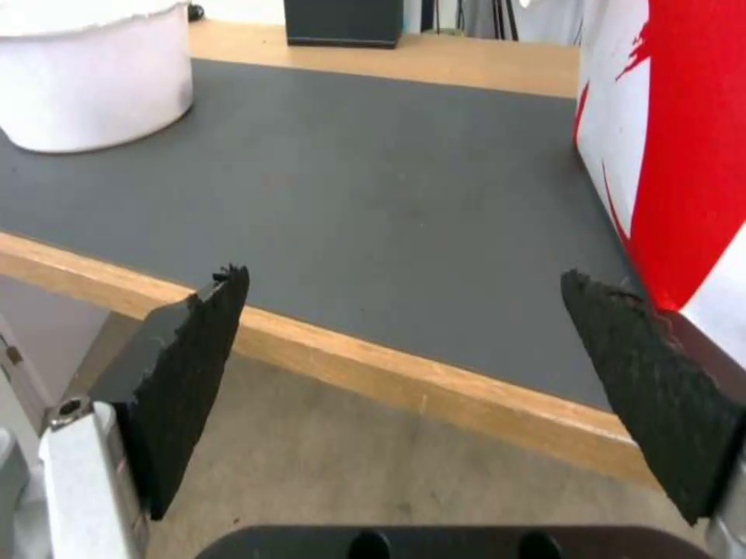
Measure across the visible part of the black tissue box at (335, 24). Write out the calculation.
Real size ≈ 23.1 cm
Endpoints: (286, 24), (402, 24)
Apparent size = 402 − 286 = 116 px
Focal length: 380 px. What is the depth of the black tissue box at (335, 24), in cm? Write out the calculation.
Distance from the camera = focal length × real size ÷ apparent size = 380 × 23.1 ÷ 116 = 75.7 cm
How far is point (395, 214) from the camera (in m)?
0.32
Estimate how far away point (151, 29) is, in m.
0.39
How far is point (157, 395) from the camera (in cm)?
8.3
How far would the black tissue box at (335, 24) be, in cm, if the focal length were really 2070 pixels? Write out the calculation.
Distance from the camera = focal length × real size ÷ apparent size = 2070 × 23.1 ÷ 116 = 412.2 cm
